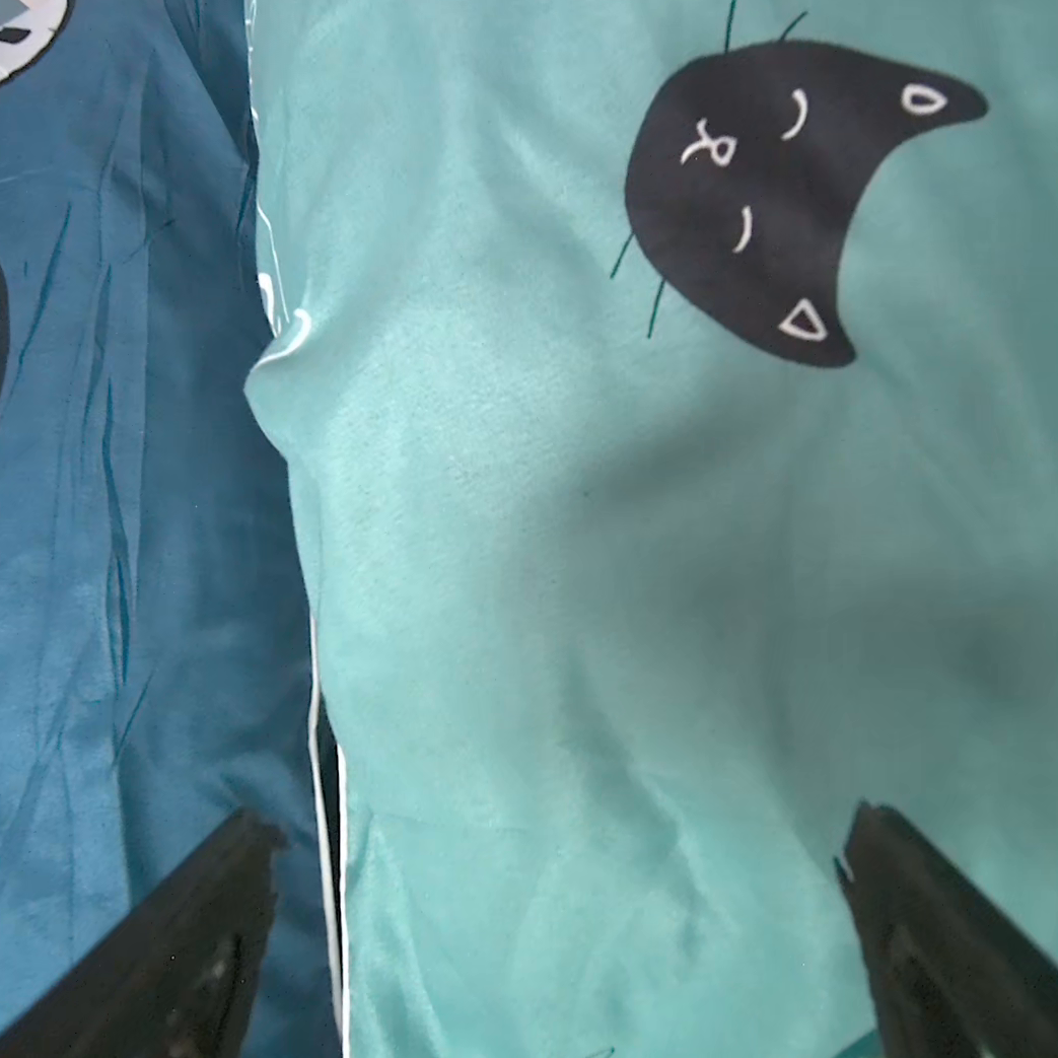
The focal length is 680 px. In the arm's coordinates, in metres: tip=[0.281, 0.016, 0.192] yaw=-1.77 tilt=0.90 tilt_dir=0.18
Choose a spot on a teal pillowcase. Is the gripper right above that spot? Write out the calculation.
Teal pillowcase: pixel (897, 382)
Where the gripper would land: (661, 814)
Error right in the picture ≈ 0.053 m
Error up in the picture ≈ 0.073 m
Picture right, in the arm's axes = (cos(yaw), sin(yaw)) = (cos(-1.77), sin(-1.77)) = (-0.198, -0.980)
Picture up, in the arm's axes = (-sin(yaw), cos(yaw)) = (0.980, -0.198)
Move = error right × picture right + error up × picture up = 0.053 × (-0.198, -0.980) + 0.073 × (0.980, -0.198) = (0.061, -0.066) m
Goal = tip + move = (0.281, 0.016) + (0.061, -0.066) = (0.342, -0.050) m
Length of the move = √(0.061² + (-0.066)²) = 0.090 m
Lined up (within 0.02 m)? 0.090 ≥ 0.02, so no
